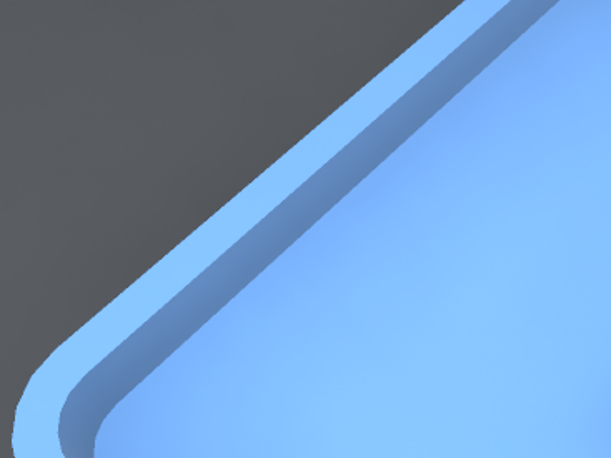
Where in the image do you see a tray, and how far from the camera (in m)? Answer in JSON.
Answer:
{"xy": [558, 282], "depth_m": 0.179}

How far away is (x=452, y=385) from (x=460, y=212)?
0.136 ft

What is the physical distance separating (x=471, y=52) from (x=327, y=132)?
0.04 metres

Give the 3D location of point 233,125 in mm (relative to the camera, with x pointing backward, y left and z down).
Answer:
(-203, 17, -25)

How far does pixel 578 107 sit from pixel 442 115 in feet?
0.12

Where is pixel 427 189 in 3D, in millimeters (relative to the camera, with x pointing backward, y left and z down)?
(-190, -29, -10)

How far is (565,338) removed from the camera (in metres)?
0.17

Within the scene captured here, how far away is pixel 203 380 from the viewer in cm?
17.3

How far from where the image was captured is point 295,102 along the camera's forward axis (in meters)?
0.21

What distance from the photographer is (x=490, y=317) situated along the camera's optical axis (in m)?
0.18

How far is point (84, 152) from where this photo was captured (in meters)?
0.20

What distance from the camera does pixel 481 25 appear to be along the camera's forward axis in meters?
0.18

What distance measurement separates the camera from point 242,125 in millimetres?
203

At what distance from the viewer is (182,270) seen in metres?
0.16
